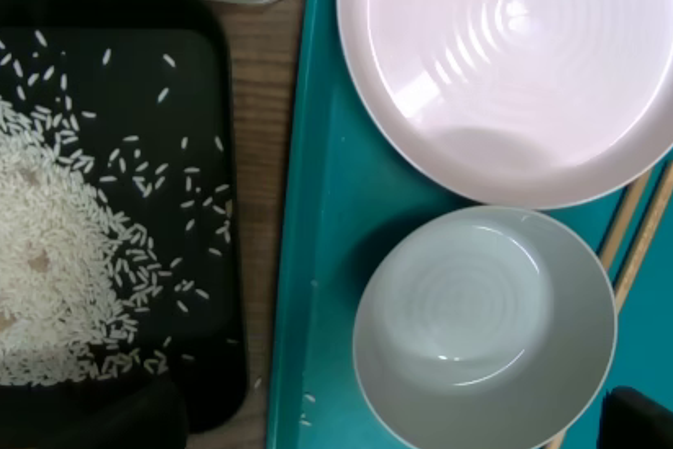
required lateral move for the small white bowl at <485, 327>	right
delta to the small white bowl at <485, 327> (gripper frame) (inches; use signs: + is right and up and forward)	[1.9, -3.9, 6.0]
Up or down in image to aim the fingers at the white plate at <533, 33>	up
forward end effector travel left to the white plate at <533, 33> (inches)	7.8
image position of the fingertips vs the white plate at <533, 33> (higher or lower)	lower
